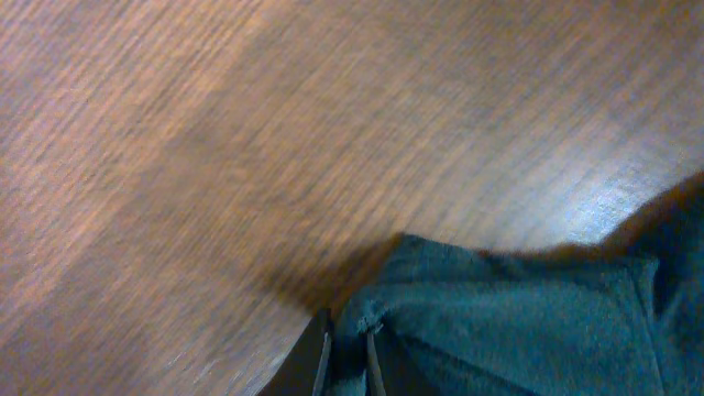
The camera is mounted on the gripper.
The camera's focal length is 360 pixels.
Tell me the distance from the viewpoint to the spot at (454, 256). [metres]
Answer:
0.105 metres
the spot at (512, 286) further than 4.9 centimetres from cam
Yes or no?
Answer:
yes
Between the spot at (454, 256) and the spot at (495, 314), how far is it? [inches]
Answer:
0.8 inches
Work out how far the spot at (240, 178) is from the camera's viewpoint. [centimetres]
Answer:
9.9 centimetres
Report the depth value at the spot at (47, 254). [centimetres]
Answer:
9.7 centimetres
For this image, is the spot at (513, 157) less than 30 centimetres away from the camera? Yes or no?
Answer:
yes
